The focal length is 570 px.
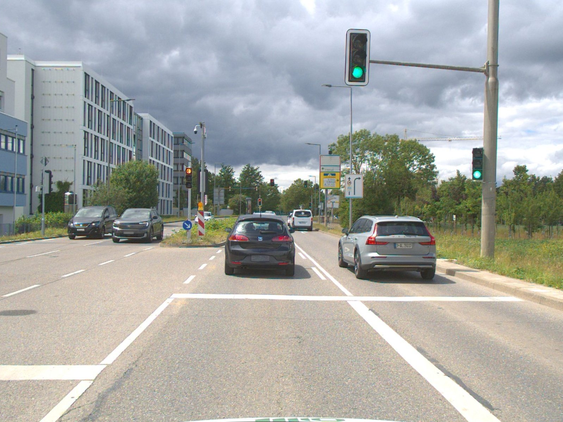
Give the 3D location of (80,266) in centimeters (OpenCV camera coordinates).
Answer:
(-563, 147, 1583)

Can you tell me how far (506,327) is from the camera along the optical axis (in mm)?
7840

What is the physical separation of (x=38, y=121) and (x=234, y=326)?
231ft

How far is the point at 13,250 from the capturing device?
73.2 feet

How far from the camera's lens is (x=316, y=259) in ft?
63.0

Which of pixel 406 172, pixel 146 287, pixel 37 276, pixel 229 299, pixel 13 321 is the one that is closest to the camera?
pixel 13 321

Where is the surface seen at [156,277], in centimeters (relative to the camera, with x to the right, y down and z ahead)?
(-291, 147, 1314)

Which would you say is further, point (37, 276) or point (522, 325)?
point (37, 276)

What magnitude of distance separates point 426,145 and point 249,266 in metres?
68.1

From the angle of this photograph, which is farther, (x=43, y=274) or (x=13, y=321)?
(x=43, y=274)

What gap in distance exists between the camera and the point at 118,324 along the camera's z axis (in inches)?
302

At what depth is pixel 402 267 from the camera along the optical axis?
1272cm

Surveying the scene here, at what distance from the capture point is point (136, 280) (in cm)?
1258

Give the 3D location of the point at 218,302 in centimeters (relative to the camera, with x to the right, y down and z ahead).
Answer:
(-107, 148, 964)

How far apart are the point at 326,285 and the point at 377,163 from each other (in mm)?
62295

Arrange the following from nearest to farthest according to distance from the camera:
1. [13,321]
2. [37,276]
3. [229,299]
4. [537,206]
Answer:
[13,321]
[229,299]
[37,276]
[537,206]

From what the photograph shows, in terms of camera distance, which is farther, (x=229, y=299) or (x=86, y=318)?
(x=229, y=299)

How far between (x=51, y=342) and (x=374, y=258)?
25.8 ft

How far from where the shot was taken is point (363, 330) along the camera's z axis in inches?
301

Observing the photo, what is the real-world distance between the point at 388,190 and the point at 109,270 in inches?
2652

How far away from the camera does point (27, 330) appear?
7300 mm

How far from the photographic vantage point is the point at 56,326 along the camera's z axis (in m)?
7.47

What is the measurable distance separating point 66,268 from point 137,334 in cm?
927
